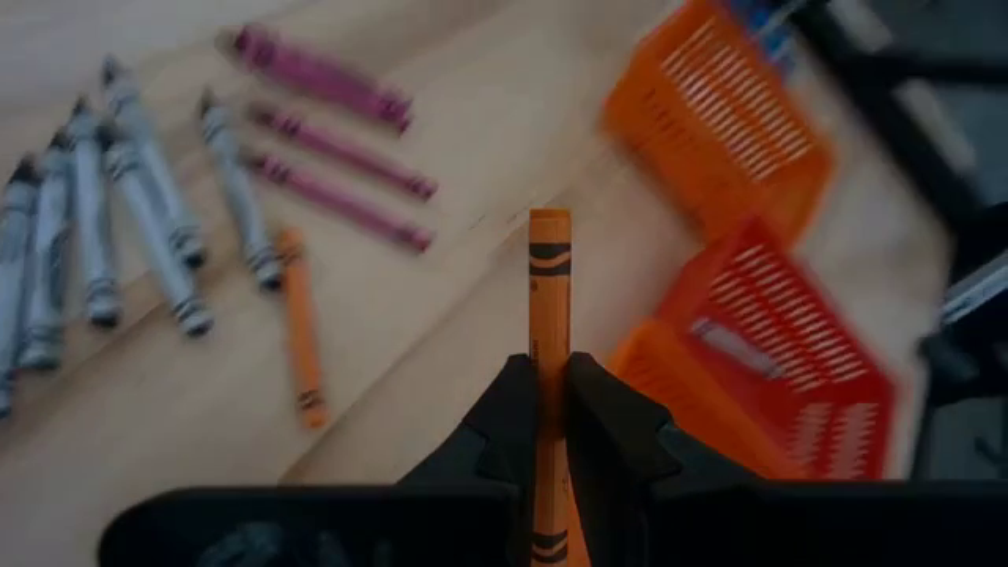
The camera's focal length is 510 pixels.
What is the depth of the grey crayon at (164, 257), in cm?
20.4
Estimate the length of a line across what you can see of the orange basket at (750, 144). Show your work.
Real span ≈ 15.1 cm
Edge pixels: (642, 40), (807, 224)
Span in pixels = sqrt((807 - 642)^2 + (224 - 40)^2) = 247 px
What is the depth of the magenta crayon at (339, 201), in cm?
22.4
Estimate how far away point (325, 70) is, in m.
0.247
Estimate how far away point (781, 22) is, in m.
0.498
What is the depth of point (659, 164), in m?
0.336
